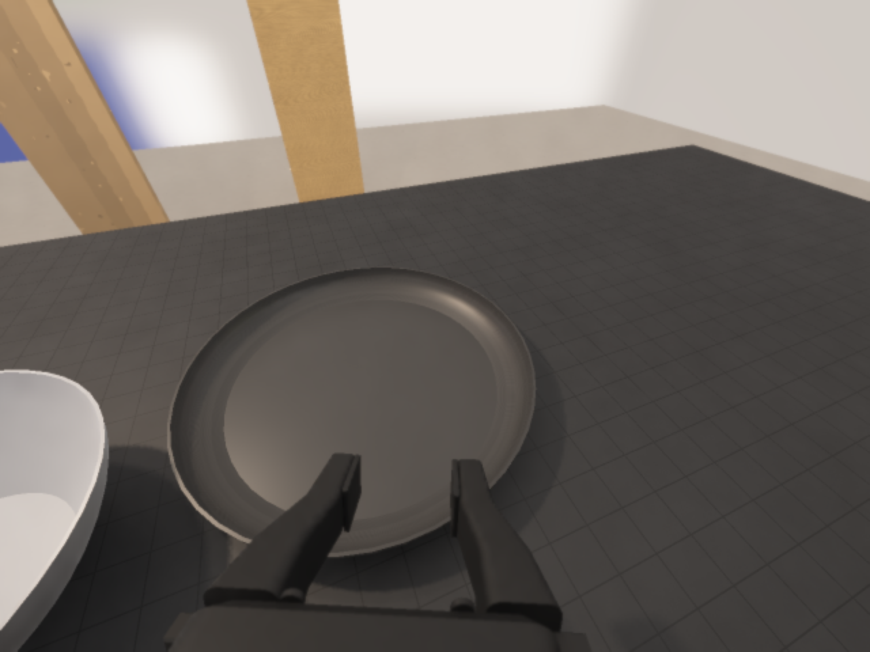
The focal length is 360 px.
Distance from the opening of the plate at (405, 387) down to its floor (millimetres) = 23
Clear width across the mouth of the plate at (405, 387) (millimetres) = 246
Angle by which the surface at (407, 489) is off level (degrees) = 0
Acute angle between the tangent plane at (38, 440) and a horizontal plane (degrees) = 52
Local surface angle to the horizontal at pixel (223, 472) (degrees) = 26
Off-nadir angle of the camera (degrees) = 48
